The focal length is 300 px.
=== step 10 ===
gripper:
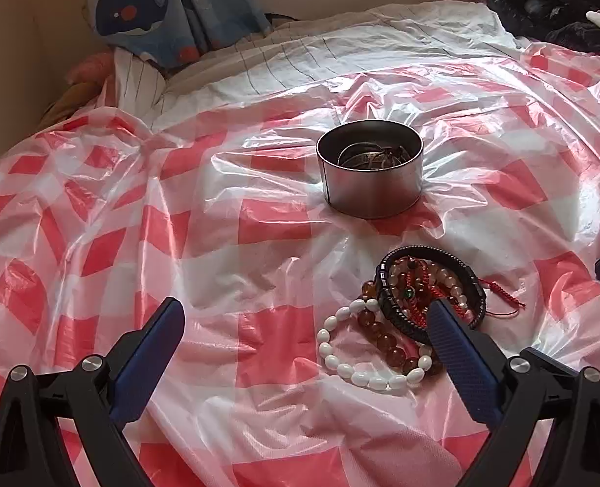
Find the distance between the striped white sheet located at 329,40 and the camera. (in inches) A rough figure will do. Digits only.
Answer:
26
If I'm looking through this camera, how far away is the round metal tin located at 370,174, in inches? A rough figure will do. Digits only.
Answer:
9
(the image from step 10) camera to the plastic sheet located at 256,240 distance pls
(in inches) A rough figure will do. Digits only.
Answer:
9
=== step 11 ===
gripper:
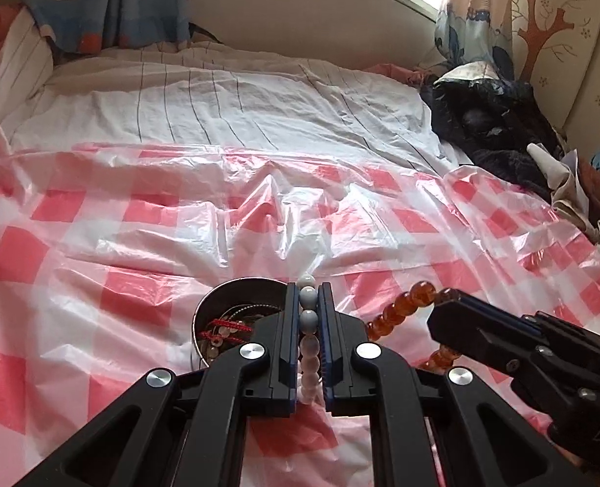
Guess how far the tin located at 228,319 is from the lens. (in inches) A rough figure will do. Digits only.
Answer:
8
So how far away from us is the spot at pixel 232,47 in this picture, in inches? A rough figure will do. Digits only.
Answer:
31
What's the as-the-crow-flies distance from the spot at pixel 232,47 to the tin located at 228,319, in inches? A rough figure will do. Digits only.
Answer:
35
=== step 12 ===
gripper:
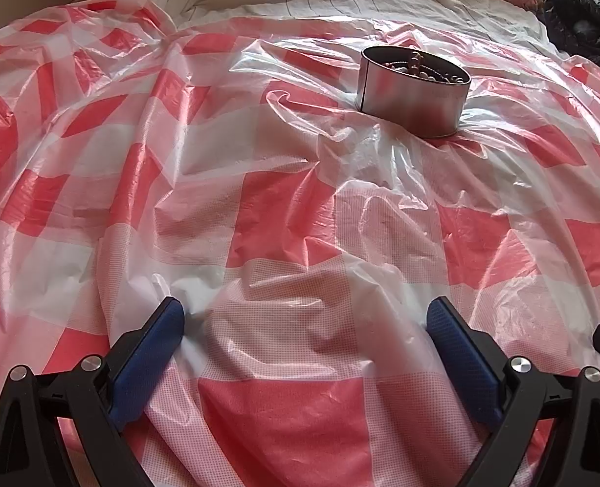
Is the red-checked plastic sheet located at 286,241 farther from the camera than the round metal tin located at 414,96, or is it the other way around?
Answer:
round metal tin
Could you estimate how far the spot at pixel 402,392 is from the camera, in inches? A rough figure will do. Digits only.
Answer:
3
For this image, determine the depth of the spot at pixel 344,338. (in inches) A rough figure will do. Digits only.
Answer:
4
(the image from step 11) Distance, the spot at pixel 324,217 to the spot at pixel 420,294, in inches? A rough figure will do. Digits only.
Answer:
10
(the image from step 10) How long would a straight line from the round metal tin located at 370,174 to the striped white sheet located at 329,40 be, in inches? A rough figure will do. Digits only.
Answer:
25
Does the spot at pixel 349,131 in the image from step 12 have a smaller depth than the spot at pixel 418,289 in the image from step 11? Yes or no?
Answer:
no
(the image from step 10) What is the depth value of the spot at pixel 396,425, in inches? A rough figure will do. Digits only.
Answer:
4
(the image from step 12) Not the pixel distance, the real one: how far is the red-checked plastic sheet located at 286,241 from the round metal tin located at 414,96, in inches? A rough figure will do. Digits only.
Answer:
6
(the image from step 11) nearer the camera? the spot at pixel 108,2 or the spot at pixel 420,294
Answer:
spot at pixel 420,294
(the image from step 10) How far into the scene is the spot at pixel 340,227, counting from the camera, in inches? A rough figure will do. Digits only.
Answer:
9
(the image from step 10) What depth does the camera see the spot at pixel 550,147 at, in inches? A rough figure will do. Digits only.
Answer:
9
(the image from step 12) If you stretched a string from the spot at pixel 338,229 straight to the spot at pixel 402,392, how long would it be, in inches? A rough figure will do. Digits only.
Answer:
3
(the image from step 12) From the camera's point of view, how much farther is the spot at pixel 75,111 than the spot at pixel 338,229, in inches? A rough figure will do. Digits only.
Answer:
3
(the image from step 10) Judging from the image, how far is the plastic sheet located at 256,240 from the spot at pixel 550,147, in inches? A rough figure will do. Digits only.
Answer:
12
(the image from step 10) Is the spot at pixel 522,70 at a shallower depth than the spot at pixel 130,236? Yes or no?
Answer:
no
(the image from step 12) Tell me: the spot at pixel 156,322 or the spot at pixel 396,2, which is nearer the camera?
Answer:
spot at pixel 156,322
